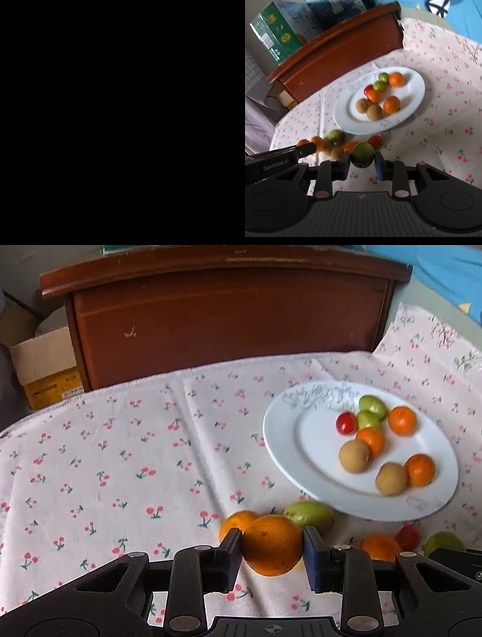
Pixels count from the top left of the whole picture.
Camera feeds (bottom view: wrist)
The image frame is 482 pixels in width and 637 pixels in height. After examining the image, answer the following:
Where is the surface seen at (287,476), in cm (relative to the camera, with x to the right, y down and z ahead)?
(3.7, 2.8, 24.1)

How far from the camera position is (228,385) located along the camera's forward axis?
36.6 centimetres

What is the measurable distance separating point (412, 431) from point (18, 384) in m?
0.600

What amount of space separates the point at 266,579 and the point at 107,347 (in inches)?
12.02

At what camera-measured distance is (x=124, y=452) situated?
28.3 centimetres

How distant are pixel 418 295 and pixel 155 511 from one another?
0.453 m

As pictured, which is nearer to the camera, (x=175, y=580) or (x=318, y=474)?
(x=175, y=580)

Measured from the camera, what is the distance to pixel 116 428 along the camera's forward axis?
0.307 m

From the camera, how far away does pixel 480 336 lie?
0.280 metres

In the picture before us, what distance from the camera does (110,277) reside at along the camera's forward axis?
0.266 metres

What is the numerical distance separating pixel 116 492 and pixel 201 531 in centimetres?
8.5

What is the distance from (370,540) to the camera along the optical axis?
0.608 ft

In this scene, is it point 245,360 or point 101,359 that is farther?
point 245,360

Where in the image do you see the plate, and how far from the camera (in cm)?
(287,441), 28.0 cm

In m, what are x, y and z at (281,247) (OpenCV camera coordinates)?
(0.041, -0.225, 0.299)

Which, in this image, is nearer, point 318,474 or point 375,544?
point 375,544

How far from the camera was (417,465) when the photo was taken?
233 mm

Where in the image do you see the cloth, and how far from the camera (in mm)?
(111, 465), 269 mm

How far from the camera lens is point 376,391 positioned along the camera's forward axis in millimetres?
349
